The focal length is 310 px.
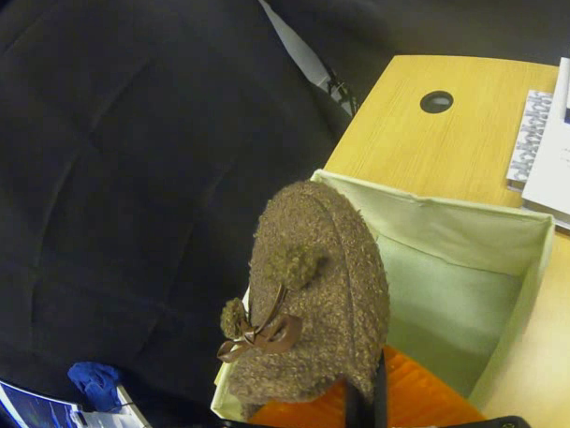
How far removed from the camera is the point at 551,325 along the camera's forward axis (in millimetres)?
204

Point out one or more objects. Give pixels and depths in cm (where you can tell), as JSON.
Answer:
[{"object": "small brown bow", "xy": [279, 334]}, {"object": "open pale-green fabric storage box", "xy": [507, 247], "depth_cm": 19.6}]

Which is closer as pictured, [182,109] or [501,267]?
[501,267]

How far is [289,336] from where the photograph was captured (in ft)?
0.374

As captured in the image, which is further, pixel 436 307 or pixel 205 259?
pixel 205 259

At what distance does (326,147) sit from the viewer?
1.035 meters

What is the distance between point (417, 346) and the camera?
29.1 centimetres

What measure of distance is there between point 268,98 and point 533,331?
2.867 ft

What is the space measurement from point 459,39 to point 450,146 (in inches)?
12.01

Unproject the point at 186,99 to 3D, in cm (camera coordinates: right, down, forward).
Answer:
(-26.8, -32.7, 71.1)

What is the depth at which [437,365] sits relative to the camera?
0.265m

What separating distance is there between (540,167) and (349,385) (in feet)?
0.956

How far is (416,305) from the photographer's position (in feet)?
1.036

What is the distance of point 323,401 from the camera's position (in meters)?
0.089

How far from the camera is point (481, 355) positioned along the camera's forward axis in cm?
23.9

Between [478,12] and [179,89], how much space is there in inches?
26.97

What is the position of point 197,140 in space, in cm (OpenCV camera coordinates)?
(-24.0, -22.1, 77.6)

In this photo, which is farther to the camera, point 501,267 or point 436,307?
point 436,307
